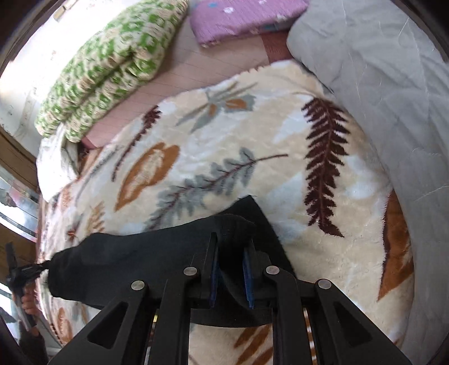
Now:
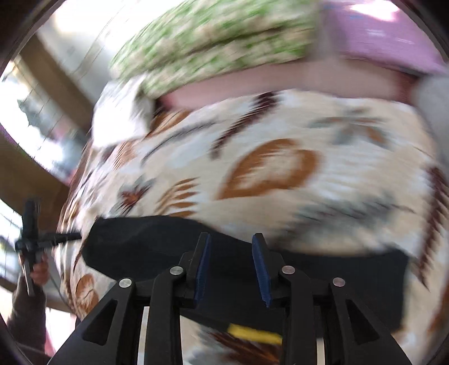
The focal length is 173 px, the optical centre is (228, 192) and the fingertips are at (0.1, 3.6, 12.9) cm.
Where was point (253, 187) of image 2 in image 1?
[133, 193]
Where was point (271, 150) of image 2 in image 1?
[145, 159]
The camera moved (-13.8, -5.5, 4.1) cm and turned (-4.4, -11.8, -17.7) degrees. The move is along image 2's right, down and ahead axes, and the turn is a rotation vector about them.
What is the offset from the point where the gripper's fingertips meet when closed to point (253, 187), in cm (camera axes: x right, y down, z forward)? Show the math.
Same point in image 1: (133, 193)
Lens distortion: too large to triangulate
Estimated depth ≈ 25.8 cm
Right of the camera = (x − centre x) × depth / focal length = (253 − 228) × 25.8 / 173 = 3.7 cm
Down from the camera = (y − centre y) × depth / focal length = (187 − 192) × 25.8 / 173 = -0.7 cm
From the fingertips = (right, down, depth) − fingertips = (3.7, -0.7, 25.8) − (0.1, 3.6, 12.9) = (3.6, -4.3, 12.9) cm
If I closed now, would that point be between the fingertips? no
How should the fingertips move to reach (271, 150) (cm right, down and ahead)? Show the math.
Same point in image 1: (145, 159)
Lens distortion: too large to triangulate
Estimated depth ≈ 28.0 cm
Right of the camera ≈ 7.2 cm
Down from the camera ≈ -7.1 cm
From the fingertips = (right, down, depth) − fingertips = (7.2, -7.1, 28.0) − (0.1, 3.6, 12.9) = (7.1, -10.7, 15.1) cm
If I closed now, would that point be between the fingertips? no
